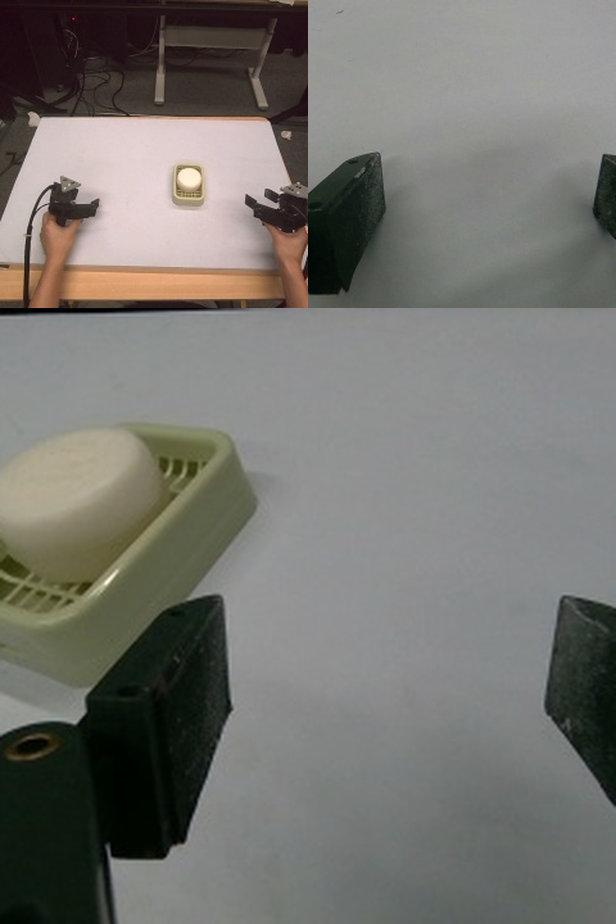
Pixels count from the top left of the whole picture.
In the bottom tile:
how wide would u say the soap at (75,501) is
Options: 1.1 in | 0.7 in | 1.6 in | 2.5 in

2.5 in

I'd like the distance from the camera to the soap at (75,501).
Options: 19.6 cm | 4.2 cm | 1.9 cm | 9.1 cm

19.6 cm

